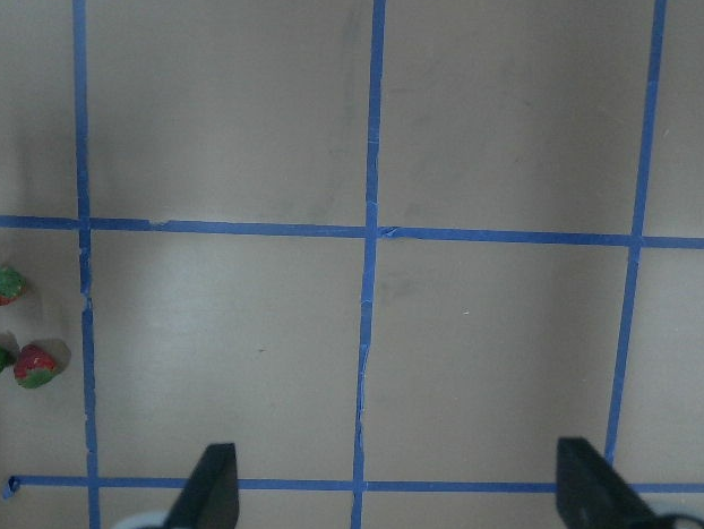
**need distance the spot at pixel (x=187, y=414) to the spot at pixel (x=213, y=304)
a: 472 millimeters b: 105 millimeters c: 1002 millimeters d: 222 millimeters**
b

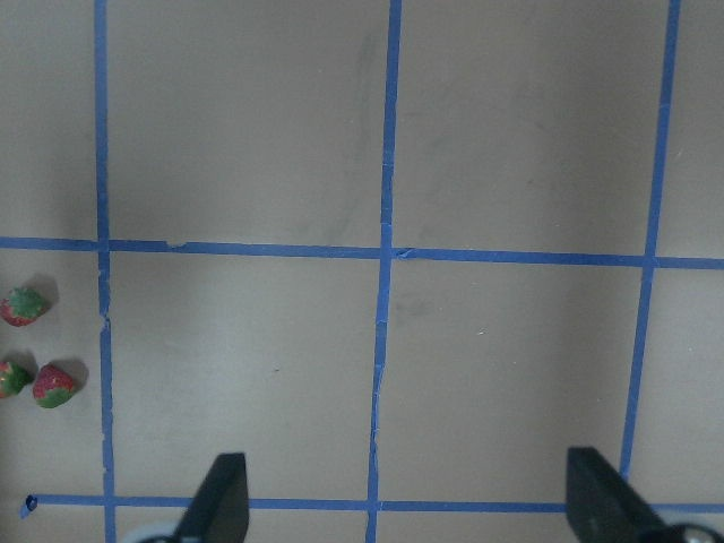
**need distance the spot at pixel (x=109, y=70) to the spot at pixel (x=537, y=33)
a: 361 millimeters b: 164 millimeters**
a

